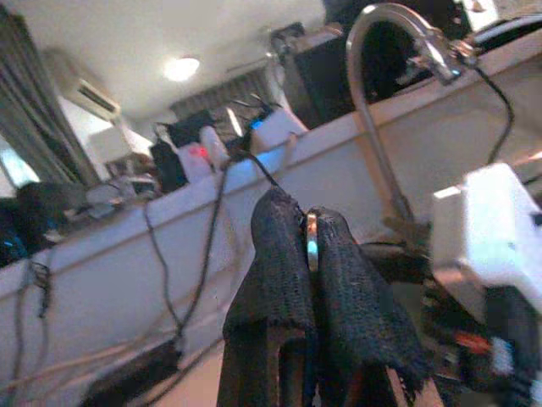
Input: the depth at point <520, 193>? A rough figure will do.
Output: 119 millimeters
Input: the depth at point <331, 357>? A rough figure will do.
Output: 61 millimeters
Input: the depth at the faucet at <356, 82>? A rough figure will do.
Output: 480 millimeters
Input: the depth at the thin metal utensil at <310, 242>? A rough figure will do.
Output: 81 millimeters
